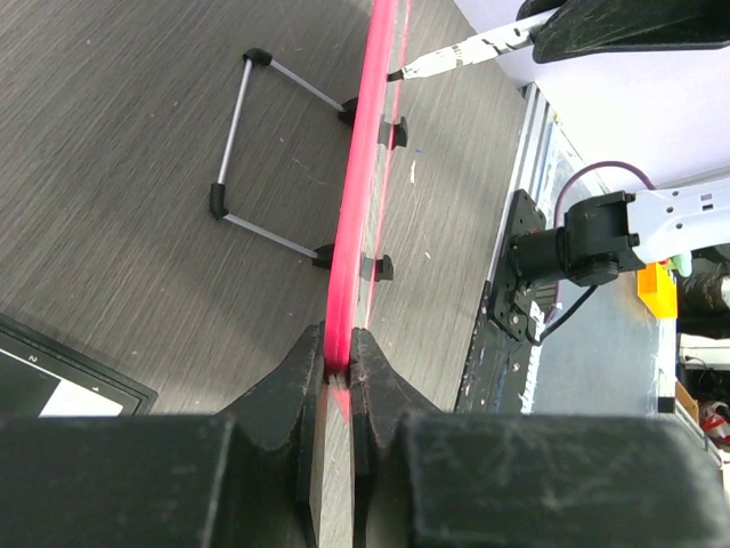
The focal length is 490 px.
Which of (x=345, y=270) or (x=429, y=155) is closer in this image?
(x=345, y=270)

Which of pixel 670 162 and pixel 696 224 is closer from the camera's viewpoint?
pixel 696 224

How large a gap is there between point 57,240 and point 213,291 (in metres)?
0.10

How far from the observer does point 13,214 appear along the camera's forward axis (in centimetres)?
26.8

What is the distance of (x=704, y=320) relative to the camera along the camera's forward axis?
3483mm

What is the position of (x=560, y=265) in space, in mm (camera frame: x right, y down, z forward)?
(222, -10, 571)

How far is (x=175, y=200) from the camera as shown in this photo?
33.6 cm

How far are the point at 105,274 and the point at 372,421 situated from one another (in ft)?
0.90

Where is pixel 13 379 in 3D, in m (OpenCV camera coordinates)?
(-0.178, 0.053, 0.239)

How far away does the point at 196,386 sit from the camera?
324 mm

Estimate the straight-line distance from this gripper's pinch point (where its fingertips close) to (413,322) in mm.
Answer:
341

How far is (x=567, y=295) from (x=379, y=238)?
0.38 m

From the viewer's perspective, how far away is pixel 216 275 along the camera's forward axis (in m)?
0.35

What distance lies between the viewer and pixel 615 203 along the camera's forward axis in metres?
0.52

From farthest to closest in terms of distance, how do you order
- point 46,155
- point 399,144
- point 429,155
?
point 429,155 > point 399,144 > point 46,155

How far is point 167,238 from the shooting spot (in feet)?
1.07

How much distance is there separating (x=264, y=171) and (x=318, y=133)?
77 millimetres

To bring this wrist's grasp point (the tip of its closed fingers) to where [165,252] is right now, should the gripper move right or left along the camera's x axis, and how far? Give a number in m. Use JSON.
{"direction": "left", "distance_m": 0.125}

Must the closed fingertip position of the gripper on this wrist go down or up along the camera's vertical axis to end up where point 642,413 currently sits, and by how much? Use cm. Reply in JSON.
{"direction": "down", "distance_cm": 21.3}

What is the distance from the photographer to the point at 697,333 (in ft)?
11.86

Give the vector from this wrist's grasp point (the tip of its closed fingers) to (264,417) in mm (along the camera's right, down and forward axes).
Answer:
(-7, 4, -71)

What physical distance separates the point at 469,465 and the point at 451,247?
0.53m

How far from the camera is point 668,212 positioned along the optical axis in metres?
0.48

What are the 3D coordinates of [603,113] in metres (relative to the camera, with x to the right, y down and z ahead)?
(0.372, -0.250, 0.783)

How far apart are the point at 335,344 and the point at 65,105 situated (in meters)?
0.29

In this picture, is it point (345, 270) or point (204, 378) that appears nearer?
point (345, 270)

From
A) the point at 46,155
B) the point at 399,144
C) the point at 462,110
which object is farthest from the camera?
the point at 462,110
